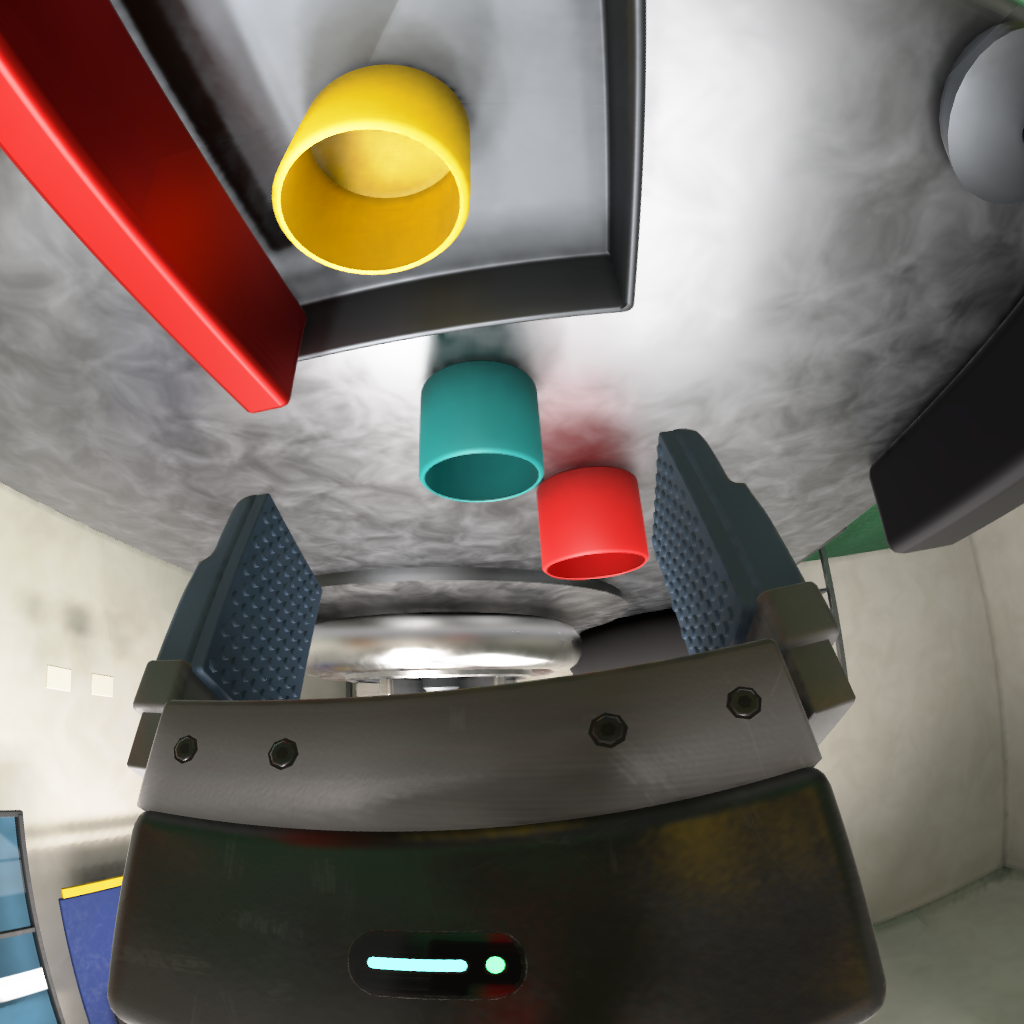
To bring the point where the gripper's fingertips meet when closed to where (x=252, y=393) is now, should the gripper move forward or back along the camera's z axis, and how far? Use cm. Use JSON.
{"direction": "forward", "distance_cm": 7.9}

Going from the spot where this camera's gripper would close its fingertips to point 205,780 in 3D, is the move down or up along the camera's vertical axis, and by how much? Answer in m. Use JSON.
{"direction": "down", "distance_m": 0.036}

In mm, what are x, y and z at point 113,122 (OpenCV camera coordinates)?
(-123, -120, 95)

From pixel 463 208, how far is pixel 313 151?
0.280 feet

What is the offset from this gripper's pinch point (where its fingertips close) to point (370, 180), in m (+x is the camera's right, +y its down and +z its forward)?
(-0.053, -0.152, 0.066)

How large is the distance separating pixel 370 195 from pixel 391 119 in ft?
0.281

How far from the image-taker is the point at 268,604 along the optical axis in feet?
0.365

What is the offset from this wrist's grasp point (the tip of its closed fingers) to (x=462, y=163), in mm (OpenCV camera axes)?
(-6, -119, 17)

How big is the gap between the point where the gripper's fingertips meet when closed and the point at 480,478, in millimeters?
270

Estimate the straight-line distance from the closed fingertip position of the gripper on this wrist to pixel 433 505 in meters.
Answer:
0.462

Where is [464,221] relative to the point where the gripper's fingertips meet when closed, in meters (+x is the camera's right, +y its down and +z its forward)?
(-0.007, -0.108, 0.039)

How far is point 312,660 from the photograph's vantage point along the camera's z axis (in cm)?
96.3

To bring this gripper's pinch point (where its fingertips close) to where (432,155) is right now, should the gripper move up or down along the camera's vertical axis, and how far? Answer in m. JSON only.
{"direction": "up", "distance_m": 0.157}

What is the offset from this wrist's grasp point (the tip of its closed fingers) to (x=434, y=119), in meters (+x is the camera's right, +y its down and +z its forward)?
(-0.015, -0.133, 0.008)

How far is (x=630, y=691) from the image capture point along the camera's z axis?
63 mm

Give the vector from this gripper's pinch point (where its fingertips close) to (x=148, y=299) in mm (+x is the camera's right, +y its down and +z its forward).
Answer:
(-120, -79, 15)

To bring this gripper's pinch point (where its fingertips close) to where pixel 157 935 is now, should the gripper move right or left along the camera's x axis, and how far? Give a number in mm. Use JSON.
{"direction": "left", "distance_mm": 34}

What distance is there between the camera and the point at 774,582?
0.258 ft

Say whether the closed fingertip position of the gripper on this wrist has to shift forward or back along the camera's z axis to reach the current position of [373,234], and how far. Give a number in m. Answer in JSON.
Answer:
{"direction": "forward", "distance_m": 0.065}

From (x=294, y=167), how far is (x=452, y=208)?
66mm
